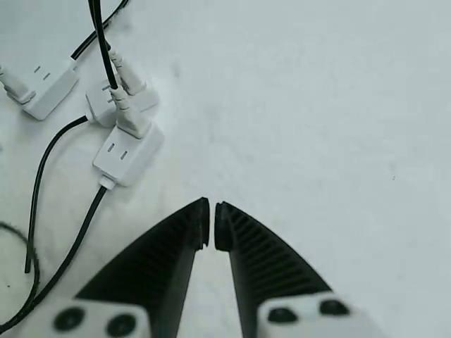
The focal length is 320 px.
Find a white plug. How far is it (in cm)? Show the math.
Position in the image: (38, 88)
Opposite edges: (37, 65), (46, 116)
Size in pixels = sqrt((46 - 37)^2 + (116 - 65)^2) = 52 px
Physical size: about 4.0 cm
Distance = focal length * physical size / size in pixels = 320 * 4.0 / 52 = 24.6 cm
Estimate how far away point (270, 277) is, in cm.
9.2
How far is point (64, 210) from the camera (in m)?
0.241
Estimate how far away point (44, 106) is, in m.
0.256
